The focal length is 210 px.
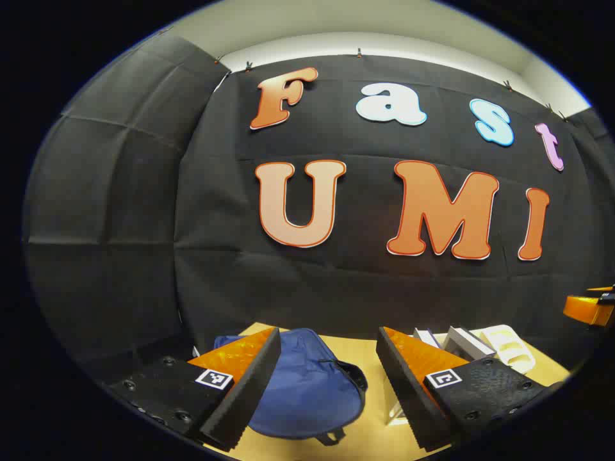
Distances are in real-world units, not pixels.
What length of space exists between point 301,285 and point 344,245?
0.218 meters

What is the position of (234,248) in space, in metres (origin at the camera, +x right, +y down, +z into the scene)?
(-0.263, 0.070, 0.696)

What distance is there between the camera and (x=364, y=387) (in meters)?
0.308

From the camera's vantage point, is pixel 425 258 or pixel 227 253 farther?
pixel 227 253

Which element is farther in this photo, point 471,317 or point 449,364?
point 471,317

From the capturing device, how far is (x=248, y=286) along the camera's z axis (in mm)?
704

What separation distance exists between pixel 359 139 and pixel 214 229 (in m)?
0.597

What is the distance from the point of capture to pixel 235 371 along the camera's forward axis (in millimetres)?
74

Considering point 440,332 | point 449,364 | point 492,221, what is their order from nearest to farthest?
point 449,364 < point 492,221 < point 440,332

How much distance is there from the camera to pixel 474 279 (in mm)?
523

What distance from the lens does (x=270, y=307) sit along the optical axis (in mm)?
708

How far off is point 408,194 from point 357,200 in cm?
15.5

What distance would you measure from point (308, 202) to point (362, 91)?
1.680 feet

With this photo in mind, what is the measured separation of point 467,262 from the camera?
52.4 centimetres

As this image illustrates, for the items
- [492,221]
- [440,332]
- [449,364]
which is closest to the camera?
[449,364]

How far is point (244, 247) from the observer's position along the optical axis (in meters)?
0.696

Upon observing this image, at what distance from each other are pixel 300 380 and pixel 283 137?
0.841 meters

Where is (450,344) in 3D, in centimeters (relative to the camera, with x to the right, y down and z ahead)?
(32.6, 30.6, 31.9)

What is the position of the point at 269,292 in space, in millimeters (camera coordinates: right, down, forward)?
(-141, 252, 701)

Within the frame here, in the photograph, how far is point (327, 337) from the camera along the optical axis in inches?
26.89

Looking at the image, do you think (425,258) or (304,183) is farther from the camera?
(304,183)

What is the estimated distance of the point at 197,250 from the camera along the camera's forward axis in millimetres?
667

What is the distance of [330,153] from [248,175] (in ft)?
1.004
